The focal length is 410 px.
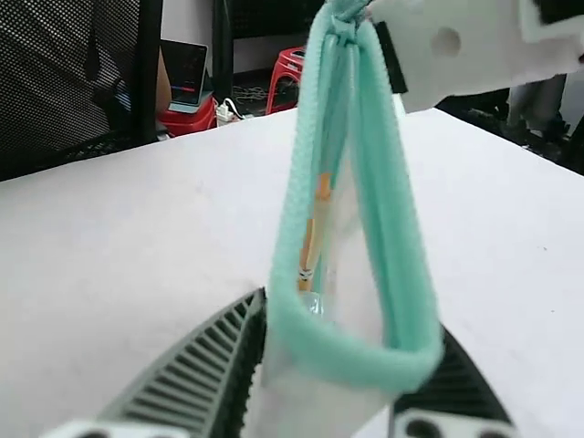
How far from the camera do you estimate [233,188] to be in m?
0.457

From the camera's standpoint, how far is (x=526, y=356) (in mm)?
326

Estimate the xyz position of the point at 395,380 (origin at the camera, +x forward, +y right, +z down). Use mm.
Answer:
(90, 22, 35)

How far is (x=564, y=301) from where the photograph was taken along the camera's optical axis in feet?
1.237

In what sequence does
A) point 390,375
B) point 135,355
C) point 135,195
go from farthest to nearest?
point 135,195 → point 135,355 → point 390,375

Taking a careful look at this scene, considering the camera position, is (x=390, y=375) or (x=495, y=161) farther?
(x=495, y=161)

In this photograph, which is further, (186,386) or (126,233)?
(126,233)

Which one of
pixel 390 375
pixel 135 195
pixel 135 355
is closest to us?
pixel 390 375

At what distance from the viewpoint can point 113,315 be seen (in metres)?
0.316

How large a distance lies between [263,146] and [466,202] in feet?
0.850

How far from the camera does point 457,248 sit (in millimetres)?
423

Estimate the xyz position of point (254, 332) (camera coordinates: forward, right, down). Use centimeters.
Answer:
(11.4, -1.1, 3.1)

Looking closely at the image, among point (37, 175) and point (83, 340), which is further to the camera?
point (37, 175)

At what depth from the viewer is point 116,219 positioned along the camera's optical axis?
0.402 m

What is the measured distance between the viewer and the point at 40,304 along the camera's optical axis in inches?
12.55

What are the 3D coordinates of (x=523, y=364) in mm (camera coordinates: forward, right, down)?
(321, 179, 113)

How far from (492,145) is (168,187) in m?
0.463

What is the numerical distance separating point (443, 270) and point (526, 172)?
0.856 feet

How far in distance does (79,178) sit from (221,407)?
0.427 metres

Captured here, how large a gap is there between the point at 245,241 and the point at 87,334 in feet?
0.498

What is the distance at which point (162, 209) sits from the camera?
41.8cm

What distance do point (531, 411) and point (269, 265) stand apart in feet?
0.733

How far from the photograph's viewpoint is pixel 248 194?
1.473 feet
